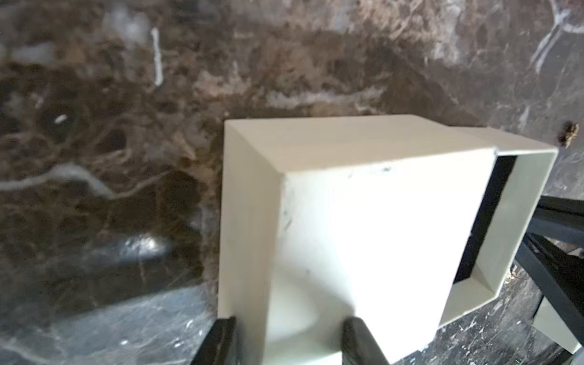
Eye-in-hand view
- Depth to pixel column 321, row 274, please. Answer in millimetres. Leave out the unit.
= 79
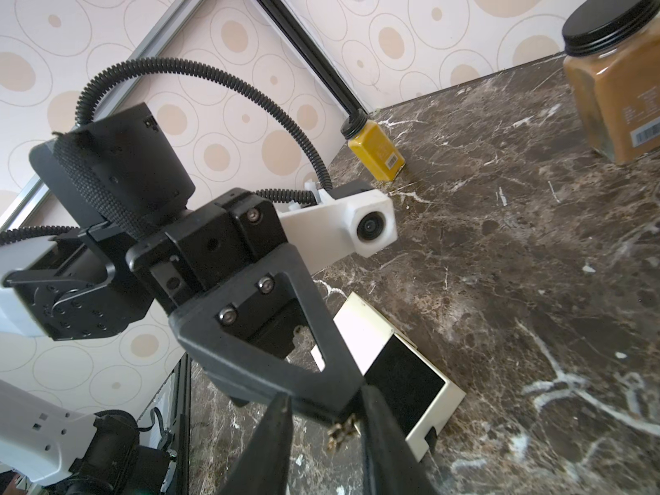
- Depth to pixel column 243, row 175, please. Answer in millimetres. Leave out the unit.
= 682
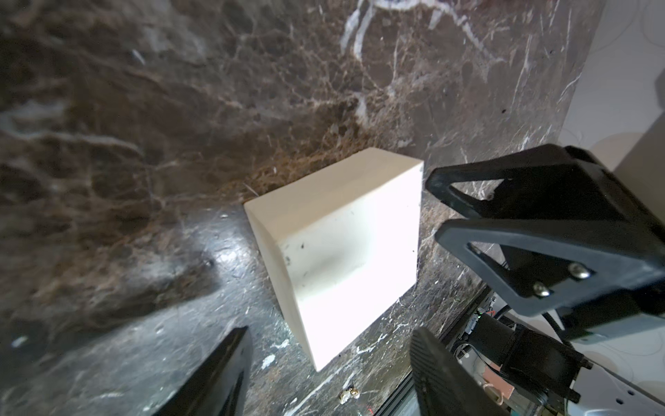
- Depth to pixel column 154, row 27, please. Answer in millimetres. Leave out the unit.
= 69
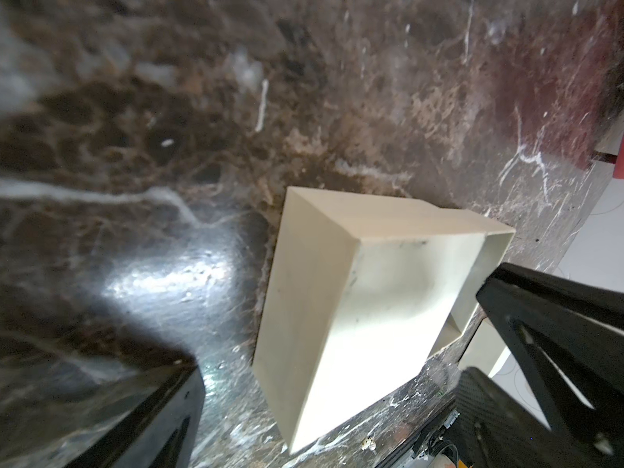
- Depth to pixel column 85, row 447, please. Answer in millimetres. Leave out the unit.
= 88
